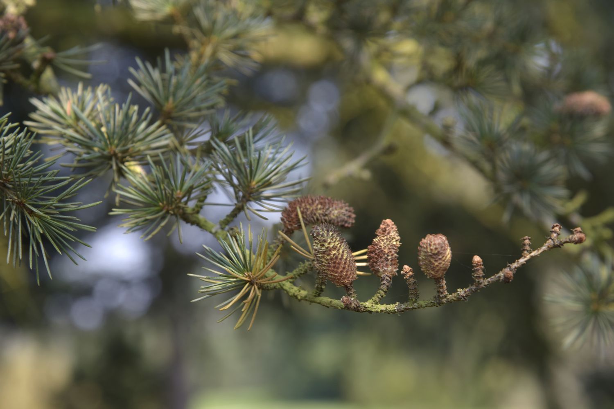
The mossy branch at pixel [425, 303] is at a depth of 311mm.
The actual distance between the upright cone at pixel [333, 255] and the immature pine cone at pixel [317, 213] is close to 33mm.
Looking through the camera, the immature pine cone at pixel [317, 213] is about 346mm away.
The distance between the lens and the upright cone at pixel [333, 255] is 320mm.
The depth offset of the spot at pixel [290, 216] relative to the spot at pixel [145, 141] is -57mm.
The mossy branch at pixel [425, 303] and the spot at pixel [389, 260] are 26mm apart.
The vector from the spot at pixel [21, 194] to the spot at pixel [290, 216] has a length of 136mm.
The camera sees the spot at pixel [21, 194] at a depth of 345mm.
